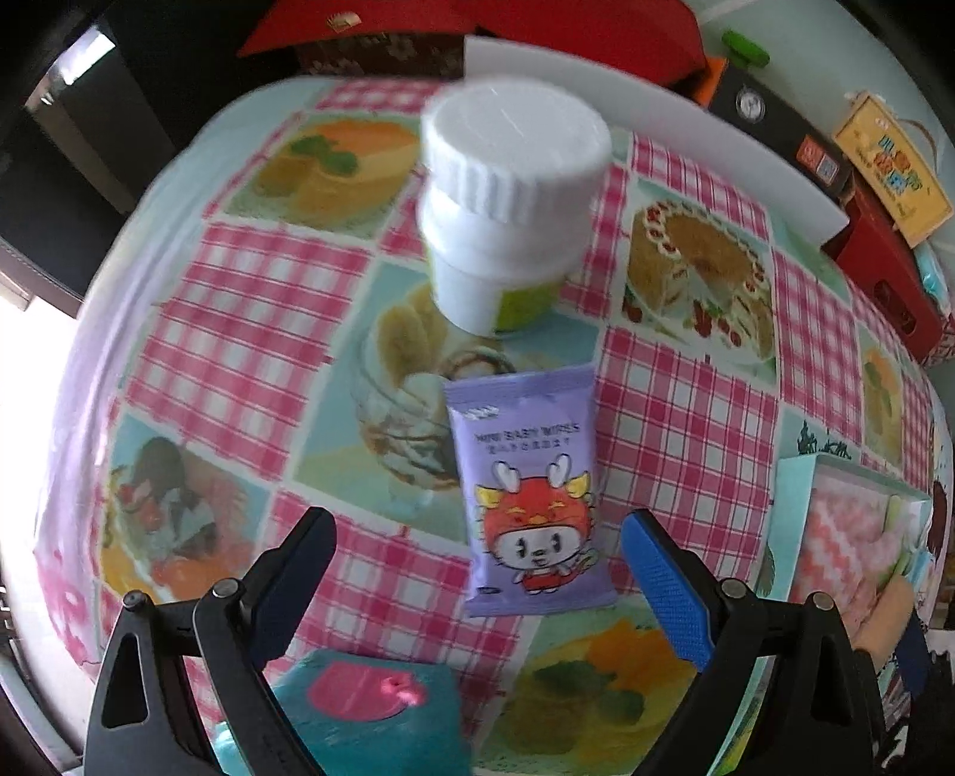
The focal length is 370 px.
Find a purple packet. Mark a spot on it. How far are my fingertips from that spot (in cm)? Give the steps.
Where the fingertips would meet: pixel (475, 505), depth: about 13.1 cm
Purple packet: pixel (525, 440), depth: about 13.9 cm
Forward = object depth - fingertip depth = 13.9 - 13.1 = 0.8 cm
Right of the fingertips: about 1.9 cm
Down from the fingertips: about -2.3 cm
Straight-line distance = sqrt(forward^2 + right^2 + down^2) = sqrt(0.8^2 + 1.9^2 + (-2.3)^2) = 3.1 cm
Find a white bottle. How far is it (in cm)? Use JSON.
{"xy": [515, 154], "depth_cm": 6.8}
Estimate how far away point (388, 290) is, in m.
0.165
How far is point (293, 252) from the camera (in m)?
0.164
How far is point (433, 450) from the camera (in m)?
0.152
